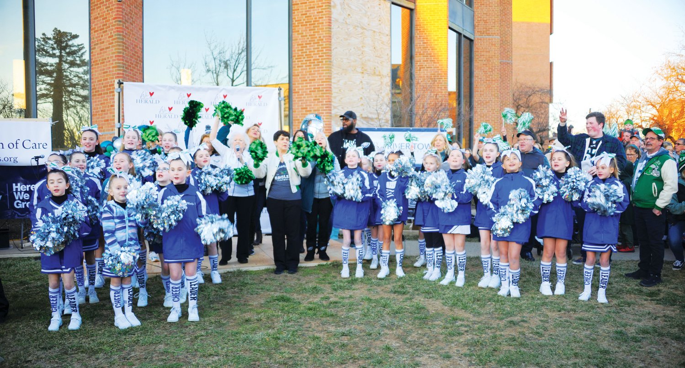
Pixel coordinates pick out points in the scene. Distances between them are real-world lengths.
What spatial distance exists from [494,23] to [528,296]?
60.3 ft

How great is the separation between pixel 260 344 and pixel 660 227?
5.66m

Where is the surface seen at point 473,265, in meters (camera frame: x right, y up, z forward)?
(2.07, -1.29, 8.27)

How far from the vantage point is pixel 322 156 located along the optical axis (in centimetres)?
739

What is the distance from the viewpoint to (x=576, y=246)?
33.3 ft

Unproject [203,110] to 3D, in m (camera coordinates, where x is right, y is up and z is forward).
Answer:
(-2.76, 1.46, 10.34)

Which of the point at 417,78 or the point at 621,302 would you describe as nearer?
the point at 621,302

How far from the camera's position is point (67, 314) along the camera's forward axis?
5602mm

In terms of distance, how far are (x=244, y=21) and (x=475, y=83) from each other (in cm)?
1181

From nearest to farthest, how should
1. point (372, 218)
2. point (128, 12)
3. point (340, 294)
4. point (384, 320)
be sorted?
point (384, 320), point (340, 294), point (372, 218), point (128, 12)

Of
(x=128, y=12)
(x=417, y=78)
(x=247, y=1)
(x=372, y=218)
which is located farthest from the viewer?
(x=417, y=78)

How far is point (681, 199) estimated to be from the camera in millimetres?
8211

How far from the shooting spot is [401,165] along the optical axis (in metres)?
7.34

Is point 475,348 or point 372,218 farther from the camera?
point 372,218

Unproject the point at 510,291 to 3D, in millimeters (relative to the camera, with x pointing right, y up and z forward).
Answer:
(2058, -1317, 6371)

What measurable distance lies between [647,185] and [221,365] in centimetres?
612

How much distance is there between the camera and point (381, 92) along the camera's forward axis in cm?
1516

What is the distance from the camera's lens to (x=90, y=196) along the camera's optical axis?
5.88m

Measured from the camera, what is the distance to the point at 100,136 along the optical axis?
11.2m

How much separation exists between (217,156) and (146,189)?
8.11 feet

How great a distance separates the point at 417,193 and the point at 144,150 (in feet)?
12.0

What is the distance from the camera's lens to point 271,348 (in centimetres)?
458

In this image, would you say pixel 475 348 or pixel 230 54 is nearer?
pixel 475 348
